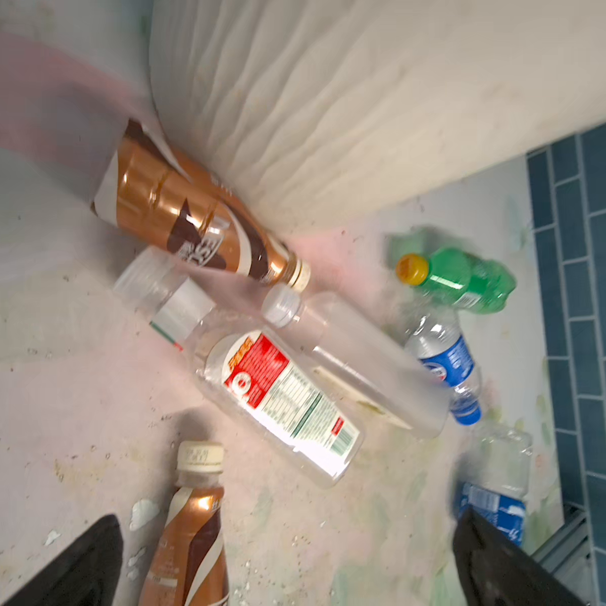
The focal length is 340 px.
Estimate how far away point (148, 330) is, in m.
0.254
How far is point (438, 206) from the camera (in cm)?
43.6
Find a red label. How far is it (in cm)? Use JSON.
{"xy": [260, 367], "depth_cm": 23.2}
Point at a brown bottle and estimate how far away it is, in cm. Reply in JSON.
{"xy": [186, 215], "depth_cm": 21.4}
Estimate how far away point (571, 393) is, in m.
0.604
